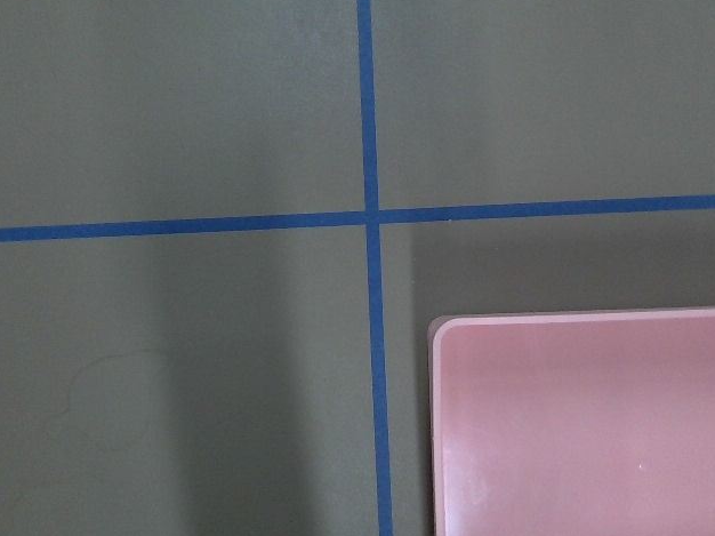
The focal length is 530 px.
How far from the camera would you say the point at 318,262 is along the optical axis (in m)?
0.39

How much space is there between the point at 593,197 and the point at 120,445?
1.284 feet

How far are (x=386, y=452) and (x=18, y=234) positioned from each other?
0.31m

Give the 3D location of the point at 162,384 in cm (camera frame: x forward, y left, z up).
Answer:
(39.0, 14.3, -8.6)

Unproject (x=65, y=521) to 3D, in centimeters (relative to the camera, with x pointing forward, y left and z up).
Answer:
(39.2, 21.6, -18.8)

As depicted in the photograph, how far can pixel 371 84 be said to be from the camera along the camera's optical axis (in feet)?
1.26

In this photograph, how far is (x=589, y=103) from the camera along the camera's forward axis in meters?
0.38

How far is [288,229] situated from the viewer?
38.7 centimetres

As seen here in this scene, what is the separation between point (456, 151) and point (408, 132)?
0.04 m

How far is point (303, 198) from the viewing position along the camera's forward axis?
38.7cm

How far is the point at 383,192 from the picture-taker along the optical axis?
1.266ft

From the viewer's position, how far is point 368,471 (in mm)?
388

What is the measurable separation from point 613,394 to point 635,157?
0.17 metres

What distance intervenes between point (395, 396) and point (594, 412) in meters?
0.14

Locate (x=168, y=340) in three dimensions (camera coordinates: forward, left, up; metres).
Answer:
(0.389, 0.139, -0.053)

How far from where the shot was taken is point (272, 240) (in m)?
0.39

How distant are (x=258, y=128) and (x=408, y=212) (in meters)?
0.12

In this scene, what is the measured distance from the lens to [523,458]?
1.251 ft
